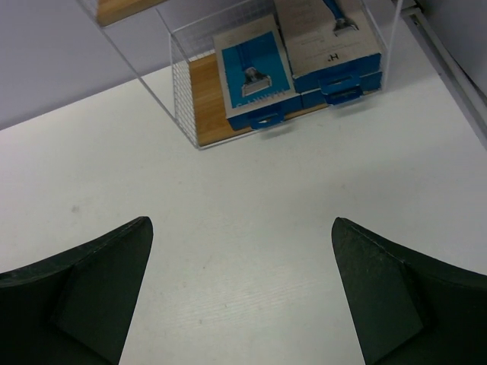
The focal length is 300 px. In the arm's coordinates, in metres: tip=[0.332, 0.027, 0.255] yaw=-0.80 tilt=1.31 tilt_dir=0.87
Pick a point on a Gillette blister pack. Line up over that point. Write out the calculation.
Gillette blister pack: at (256, 79)
Spot straight below the gripper: (304, 277)
Gap right in the image ~ -0.044 m
Gap up in the image ~ 0.285 m
Image right, in the arm's axes = (cos(yaw), sin(yaw)) = (cos(-0.80), sin(-0.80)) = (0.697, -0.717)
Image up, in the arm's axes = (-sin(yaw), cos(yaw)) = (0.717, 0.697)
Move = gap right * image right + gap up * image up = -0.044 * (0.697, -0.717) + 0.285 * (0.717, 0.697) = (0.174, 0.230) m
Target = tip + move = (0.332, 0.027) + (0.174, 0.230) = (0.506, 0.257) m
Distance to move = sqrt(0.174**2 + 0.230**2) = 0.288 m
Lined up already (within 0.02 m)? 0.288 >= 0.02, so no
